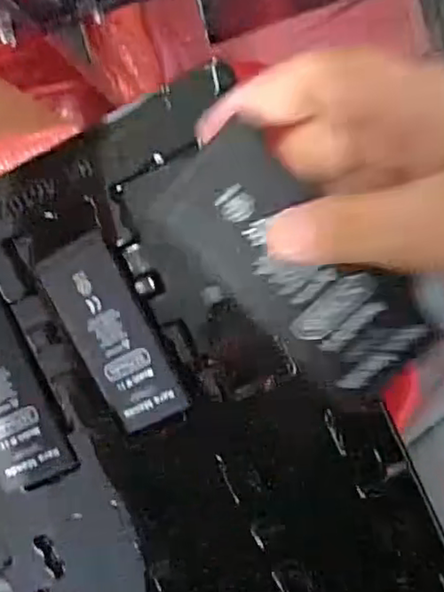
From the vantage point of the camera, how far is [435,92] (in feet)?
0.563

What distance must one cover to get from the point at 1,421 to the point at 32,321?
56 millimetres

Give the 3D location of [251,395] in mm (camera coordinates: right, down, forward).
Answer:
(16, 53, 330)

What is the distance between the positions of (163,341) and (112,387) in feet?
0.126

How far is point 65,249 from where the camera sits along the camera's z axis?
1.044 ft

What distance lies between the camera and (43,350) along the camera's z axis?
1.072 feet

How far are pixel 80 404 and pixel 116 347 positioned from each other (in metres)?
0.038

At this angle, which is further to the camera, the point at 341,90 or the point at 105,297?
the point at 105,297

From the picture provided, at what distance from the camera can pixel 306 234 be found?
7.67 inches

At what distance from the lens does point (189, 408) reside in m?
0.319

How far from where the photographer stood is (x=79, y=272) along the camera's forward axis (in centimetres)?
31.7

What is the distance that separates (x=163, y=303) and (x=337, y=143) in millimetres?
139

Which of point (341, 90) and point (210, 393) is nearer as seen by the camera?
point (341, 90)

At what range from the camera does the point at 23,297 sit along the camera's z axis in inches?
12.77

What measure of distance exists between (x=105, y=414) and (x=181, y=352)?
54 millimetres

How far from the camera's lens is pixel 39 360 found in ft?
1.070

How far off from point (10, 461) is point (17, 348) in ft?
0.200

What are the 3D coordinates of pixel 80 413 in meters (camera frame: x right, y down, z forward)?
(-0.075, 0.063, 0.326)

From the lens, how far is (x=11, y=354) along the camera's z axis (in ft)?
1.071

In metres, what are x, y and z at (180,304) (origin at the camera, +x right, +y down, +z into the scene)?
(-0.021, 0.005, 0.316)

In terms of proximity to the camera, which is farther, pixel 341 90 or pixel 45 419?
pixel 45 419
